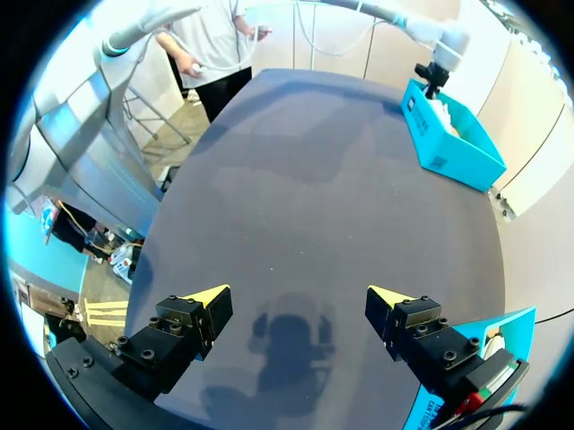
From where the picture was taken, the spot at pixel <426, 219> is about 361 mm away.
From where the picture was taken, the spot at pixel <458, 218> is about 363 mm away.
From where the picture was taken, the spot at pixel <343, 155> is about 436 mm away.
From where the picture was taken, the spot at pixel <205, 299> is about 87 mm away.
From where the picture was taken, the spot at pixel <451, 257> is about 320 mm away.
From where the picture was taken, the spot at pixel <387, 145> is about 461 mm away.
